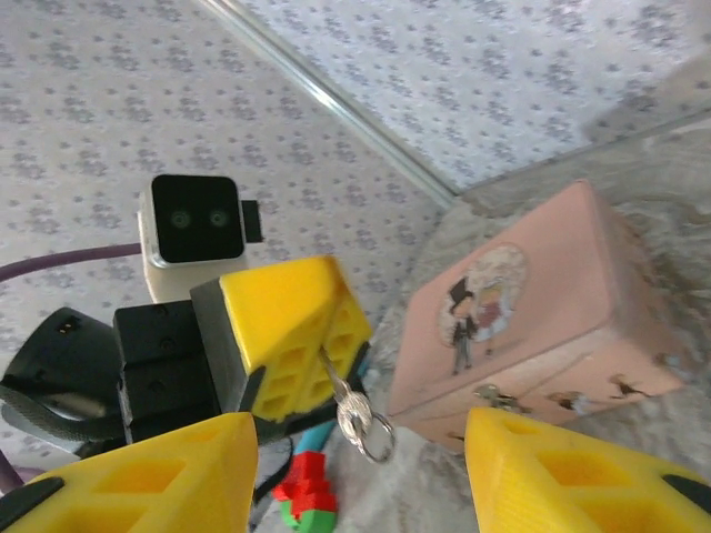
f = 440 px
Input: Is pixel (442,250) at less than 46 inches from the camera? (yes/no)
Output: yes
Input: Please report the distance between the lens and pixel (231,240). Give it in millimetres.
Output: It's roughly 200 millimetres from the lens.
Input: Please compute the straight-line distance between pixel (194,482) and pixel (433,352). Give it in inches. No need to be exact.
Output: roughly 15 inches
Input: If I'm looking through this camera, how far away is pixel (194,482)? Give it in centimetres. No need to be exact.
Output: It's 6 centimetres away.
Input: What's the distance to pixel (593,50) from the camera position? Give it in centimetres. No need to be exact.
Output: Estimated at 44 centimetres.
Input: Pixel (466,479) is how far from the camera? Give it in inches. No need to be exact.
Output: I'd estimate 16 inches.
